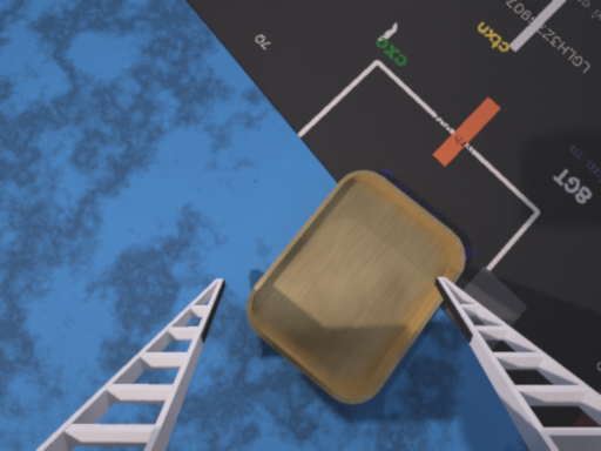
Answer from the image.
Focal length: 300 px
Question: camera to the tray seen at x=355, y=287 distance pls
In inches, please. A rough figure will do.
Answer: Around 7 in.

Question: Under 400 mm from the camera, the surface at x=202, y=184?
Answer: Yes.

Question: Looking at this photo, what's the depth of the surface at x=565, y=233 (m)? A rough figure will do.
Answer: Around 0.19 m.

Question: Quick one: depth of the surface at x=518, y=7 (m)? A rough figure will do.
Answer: Around 0.21 m.

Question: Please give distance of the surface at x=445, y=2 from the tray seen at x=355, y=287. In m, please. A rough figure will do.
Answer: Around 0.20 m.

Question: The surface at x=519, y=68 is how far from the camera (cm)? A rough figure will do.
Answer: Around 20 cm.

